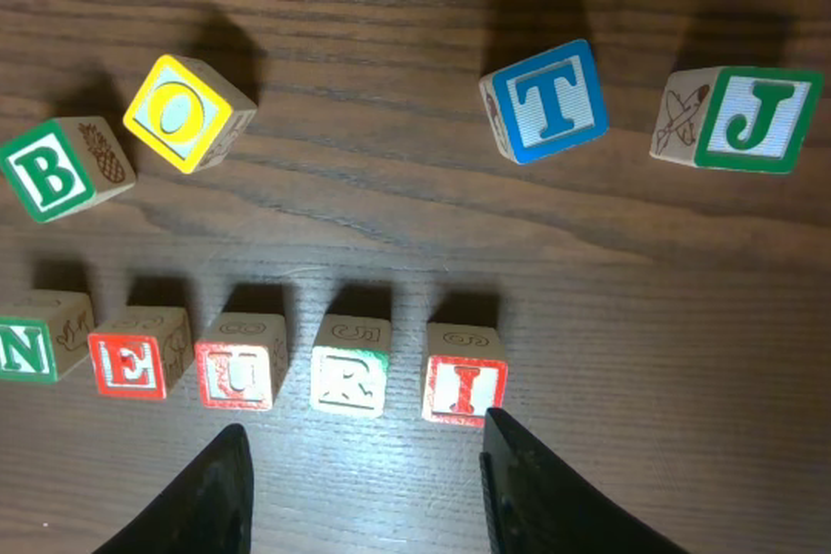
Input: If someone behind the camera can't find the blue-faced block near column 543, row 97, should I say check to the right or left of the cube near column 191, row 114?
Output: right
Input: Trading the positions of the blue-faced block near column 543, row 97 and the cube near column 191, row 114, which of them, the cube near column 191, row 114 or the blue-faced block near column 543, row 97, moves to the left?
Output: the blue-faced block
